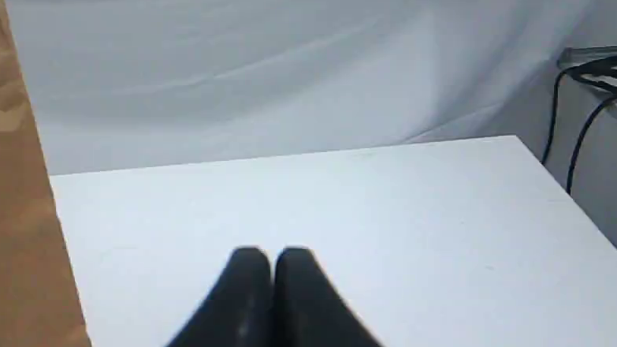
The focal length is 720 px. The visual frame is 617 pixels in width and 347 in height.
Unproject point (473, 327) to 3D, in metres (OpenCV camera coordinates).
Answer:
(0.102, 0.095, 0.461)

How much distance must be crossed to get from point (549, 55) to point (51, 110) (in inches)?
33.40

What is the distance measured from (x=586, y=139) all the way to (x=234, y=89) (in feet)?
1.88

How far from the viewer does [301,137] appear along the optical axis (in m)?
1.28

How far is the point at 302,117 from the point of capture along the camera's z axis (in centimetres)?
125.9

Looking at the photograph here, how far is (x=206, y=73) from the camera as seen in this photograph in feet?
3.84

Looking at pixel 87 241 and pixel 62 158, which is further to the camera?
pixel 62 158

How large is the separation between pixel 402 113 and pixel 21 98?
1029 millimetres

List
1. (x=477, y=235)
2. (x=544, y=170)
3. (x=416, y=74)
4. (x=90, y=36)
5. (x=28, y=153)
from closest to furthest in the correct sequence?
(x=28, y=153) < (x=477, y=235) < (x=544, y=170) < (x=90, y=36) < (x=416, y=74)

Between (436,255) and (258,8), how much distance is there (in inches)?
27.32

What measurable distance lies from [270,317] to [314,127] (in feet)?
3.87

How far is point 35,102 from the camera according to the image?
1.13m

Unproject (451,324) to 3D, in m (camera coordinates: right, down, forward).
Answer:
(0.089, 0.094, 0.465)

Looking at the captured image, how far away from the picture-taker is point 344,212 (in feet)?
1.96

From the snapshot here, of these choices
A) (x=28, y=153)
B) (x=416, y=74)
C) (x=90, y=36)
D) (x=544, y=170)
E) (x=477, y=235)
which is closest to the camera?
(x=28, y=153)

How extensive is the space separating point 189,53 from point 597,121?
0.65 metres

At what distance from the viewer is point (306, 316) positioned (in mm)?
92

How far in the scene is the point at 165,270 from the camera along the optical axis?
53.9 cm

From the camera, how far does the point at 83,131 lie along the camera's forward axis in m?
1.18

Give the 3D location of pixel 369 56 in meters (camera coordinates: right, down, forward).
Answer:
(0.103, -0.200, 1.219)

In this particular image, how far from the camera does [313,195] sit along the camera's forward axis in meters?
0.63

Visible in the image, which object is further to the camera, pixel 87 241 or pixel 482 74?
pixel 482 74

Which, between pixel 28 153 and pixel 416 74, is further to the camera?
pixel 416 74
